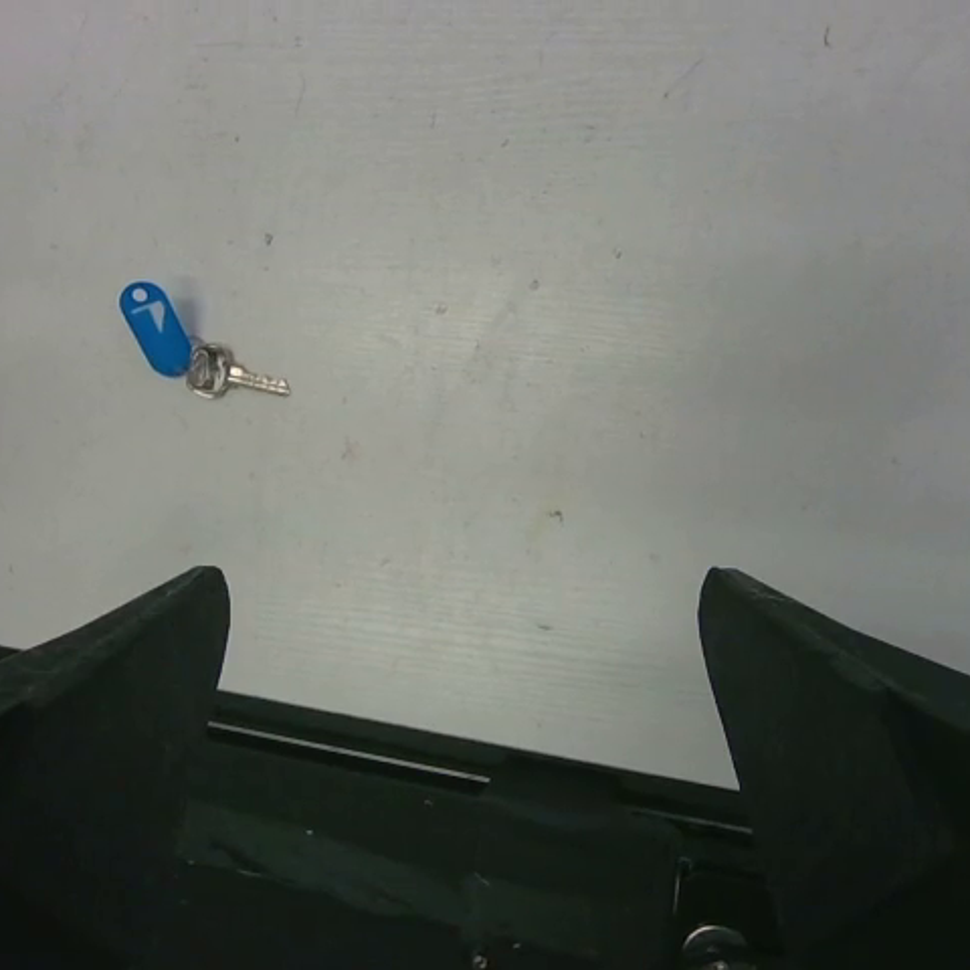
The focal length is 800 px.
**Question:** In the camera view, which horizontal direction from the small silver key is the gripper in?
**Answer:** right

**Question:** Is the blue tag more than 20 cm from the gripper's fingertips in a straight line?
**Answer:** yes

